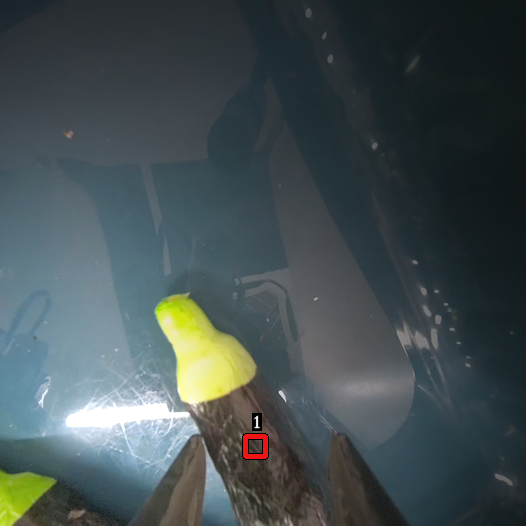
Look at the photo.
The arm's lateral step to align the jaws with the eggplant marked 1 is 0.004 meters to the left.
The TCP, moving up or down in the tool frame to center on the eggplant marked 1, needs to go 0.004 meters up.
